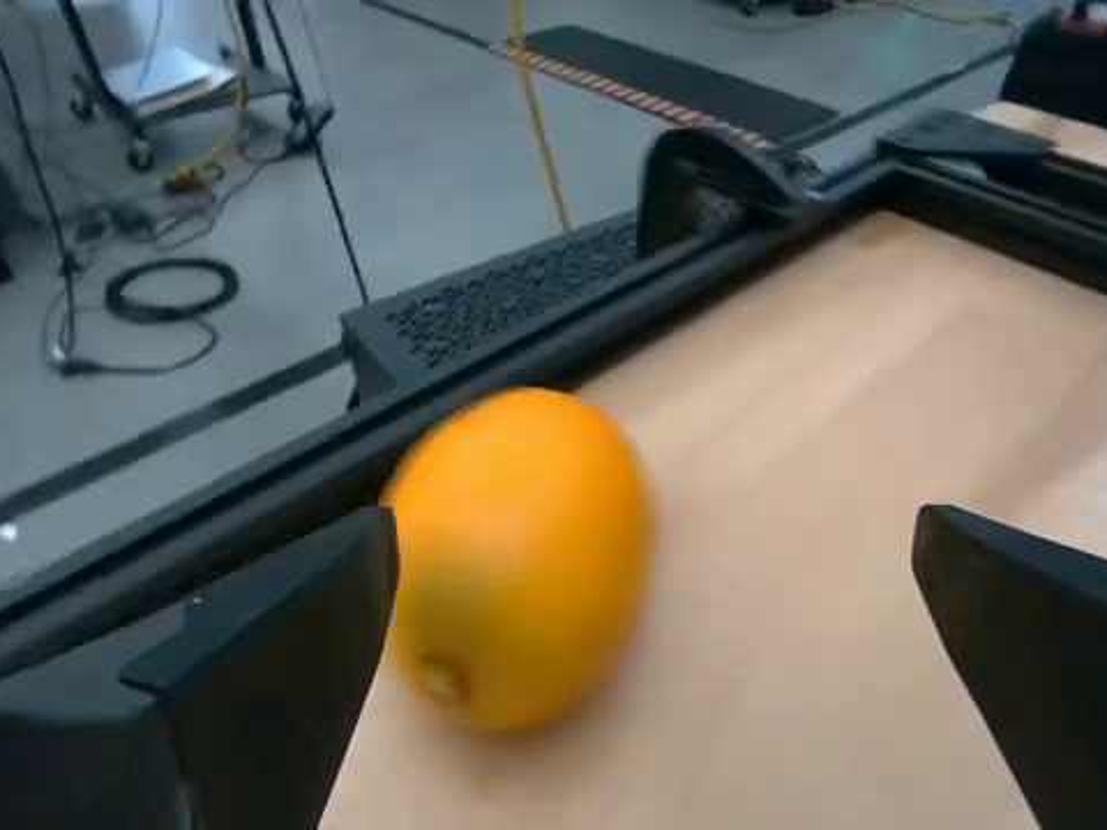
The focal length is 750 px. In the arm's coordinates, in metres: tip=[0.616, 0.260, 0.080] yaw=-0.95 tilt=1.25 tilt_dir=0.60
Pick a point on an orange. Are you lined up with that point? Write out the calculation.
Orange: at (517, 494)
Spot straight below the gripper: (621, 780)
Offset right in the image ~ -0.023 m
Offset up in the image ~ 0.028 m
Image right, in the arm's axes = (cos(yaw), sin(yaw)) = (cos(-0.95), sin(-0.95)) = (0.582, -0.813)
Image up, in the arm's axes = (-sin(yaw), cos(yaw)) = (0.813, 0.582)
Move = offset right * image right + offset up * image up = -0.023 * (0.582, -0.813) + 0.028 * (0.813, 0.582) = (0.009, 0.035) m
New position = tip + move = (0.616, 0.260) + (0.009, 0.035) = (0.625, 0.295) m
Distance to move = sqrt(0.009**2 + 0.035**2) = 0.036 m
Lined up (within 0.02 m)? 0.036 >= 0.02, so no
